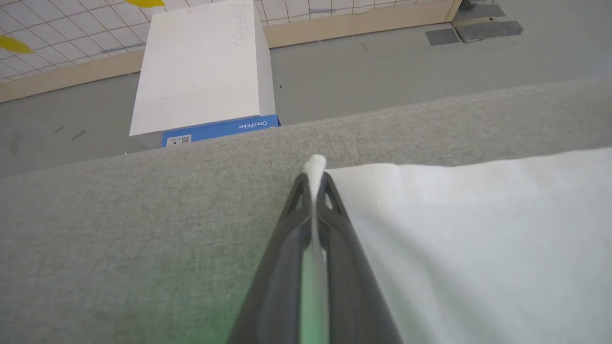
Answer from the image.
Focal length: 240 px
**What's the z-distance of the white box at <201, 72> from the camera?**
Approx. 16.4 in

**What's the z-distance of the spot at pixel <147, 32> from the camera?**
Approx. 21.0 in

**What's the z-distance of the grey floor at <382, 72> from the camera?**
Approx. 21.6 in

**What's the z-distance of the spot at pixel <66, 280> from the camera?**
Approx. 3.9 in

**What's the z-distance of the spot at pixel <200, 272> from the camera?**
Approx. 3.7 in

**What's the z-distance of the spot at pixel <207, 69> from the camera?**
Approx. 16.4 in

